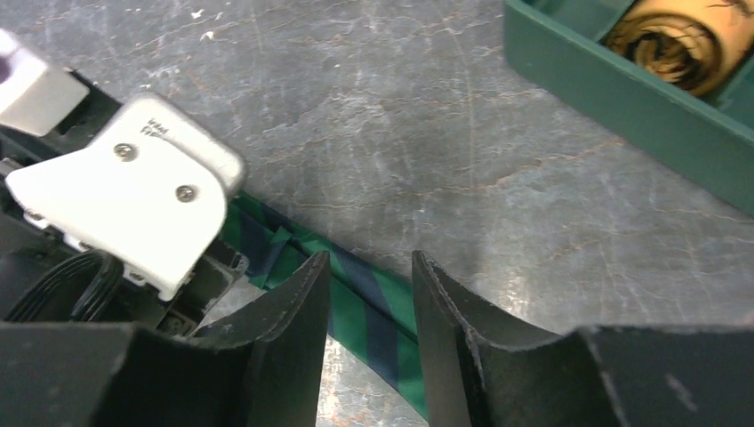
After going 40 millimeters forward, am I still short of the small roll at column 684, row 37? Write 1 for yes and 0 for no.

1

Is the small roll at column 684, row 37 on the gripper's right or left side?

right

